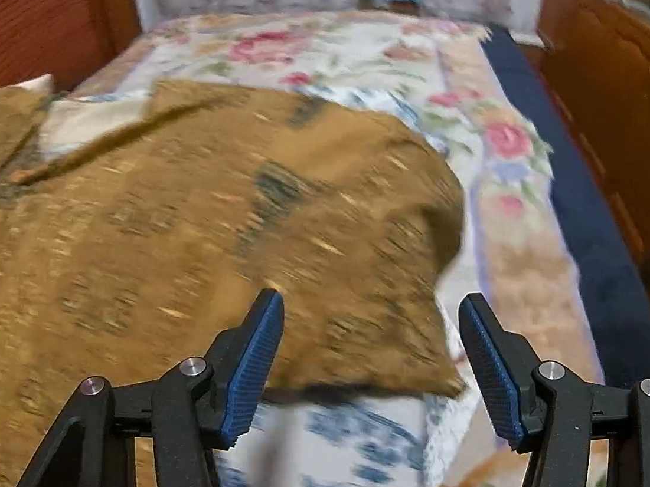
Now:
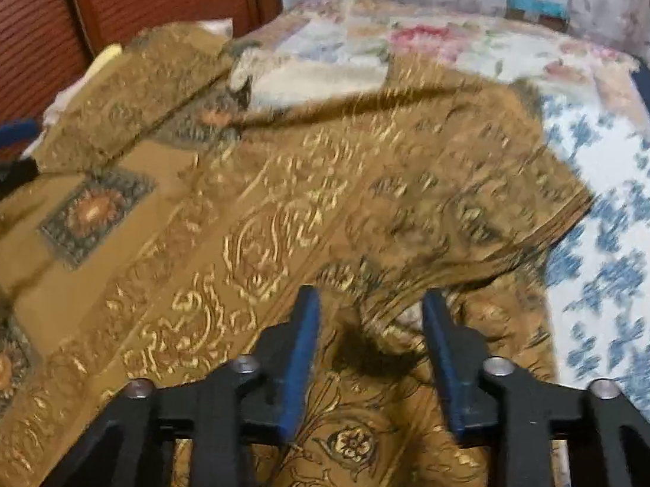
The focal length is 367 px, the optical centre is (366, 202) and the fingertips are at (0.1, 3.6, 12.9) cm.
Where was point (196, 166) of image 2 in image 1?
[2, 222]
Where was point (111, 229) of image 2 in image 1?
out of view
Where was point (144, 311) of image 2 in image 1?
out of view
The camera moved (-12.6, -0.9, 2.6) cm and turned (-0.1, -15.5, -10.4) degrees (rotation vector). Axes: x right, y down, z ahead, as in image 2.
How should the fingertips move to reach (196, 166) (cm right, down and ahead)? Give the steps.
Match in image 1: (2, 222)
Lens distortion: too large to triangulate
Estimated depth ≈ 24.7 cm
Right of the camera ≈ -12.4 cm
Down from the camera ≈ -2.6 cm
Offset = (right, down, depth) - fingertips = (-12.4, -2.6, 24.7) - (0.1, 3.6, 12.9) = (-12.5, -6.2, 11.8) cm
Would the fingertips close on that exact spot? no
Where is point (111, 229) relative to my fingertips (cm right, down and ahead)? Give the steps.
Match in image 1: out of view, so can't triangulate
Estimated depth ≈ 21.1 cm
Right of the camera ≈ -17.9 cm
Down from the camera ≈ 1.9 cm
Offset = (right, down, depth) - fingertips = (-17.9, 1.9, 21.1) - (0.1, 3.6, 12.9) = (-18.0, -1.7, 8.2) cm
Would the fingertips close on that exact spot? no
